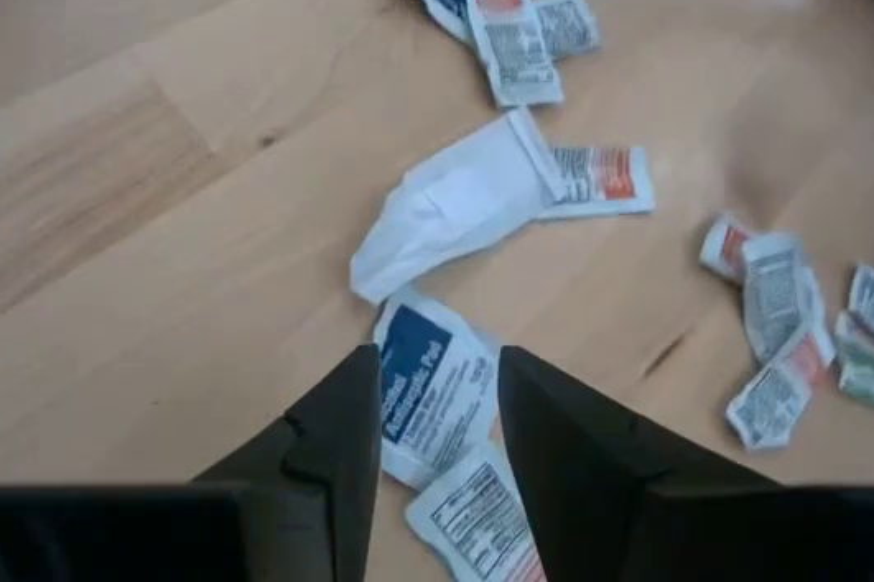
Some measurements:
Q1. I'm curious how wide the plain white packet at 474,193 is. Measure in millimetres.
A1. 32mm

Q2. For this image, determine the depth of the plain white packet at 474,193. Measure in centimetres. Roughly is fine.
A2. 18cm

